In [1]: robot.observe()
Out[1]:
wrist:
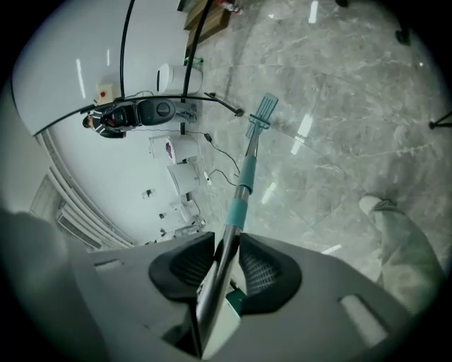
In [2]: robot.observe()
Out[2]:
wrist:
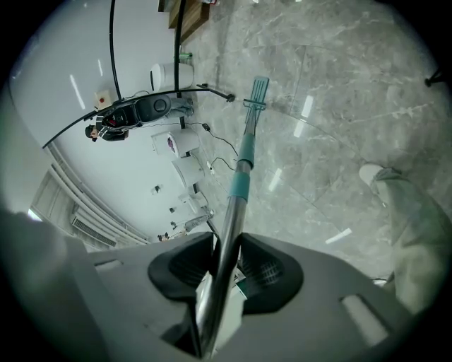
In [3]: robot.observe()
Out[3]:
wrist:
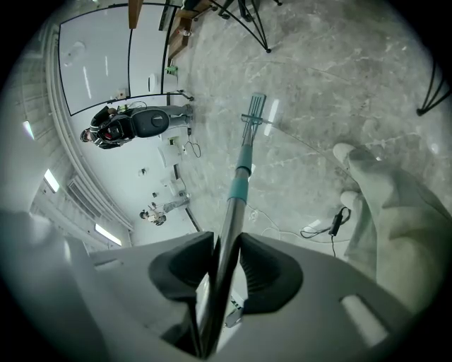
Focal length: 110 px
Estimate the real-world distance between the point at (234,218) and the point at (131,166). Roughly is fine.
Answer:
3.6 m
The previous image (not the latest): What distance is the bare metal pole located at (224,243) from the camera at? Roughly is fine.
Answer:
0.1 m
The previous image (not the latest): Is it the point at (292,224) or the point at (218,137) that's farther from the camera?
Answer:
the point at (218,137)
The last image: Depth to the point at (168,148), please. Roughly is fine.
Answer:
2.4 m
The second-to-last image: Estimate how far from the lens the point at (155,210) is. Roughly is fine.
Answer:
2.8 m
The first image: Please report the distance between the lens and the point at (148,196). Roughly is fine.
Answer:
2.3 m
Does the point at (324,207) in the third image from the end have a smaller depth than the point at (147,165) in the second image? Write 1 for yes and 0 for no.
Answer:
1
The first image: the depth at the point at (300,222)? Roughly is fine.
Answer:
0.6 m
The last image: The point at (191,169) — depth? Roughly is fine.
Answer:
2.1 m
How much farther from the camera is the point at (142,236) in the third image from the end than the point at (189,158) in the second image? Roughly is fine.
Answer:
0.8 m
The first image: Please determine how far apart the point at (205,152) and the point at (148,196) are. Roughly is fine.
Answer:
2.0 m
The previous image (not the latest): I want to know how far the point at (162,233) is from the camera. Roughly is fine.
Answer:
3.5 m
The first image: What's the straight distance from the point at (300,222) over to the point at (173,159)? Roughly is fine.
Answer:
1.7 m
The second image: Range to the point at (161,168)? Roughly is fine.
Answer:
2.2 m
